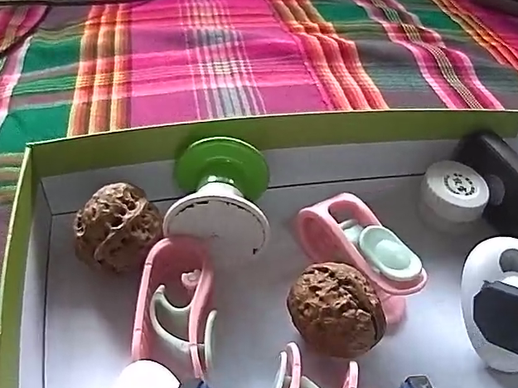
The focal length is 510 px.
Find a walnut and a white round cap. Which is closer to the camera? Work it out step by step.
Walnut: pixel (336, 309), depth ≈ 14.2 cm
White round cap: pixel (454, 196), depth ≈ 18.5 cm
Compare the depths: 14.2 < 18.5
Closer to the camera: walnut
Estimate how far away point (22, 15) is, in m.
0.29
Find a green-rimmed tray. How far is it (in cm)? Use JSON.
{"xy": [8, 327], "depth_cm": 11.7}
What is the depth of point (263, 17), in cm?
31.1
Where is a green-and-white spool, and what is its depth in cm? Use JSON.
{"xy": [220, 196], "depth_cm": 14.9}
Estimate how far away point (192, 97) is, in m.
0.24
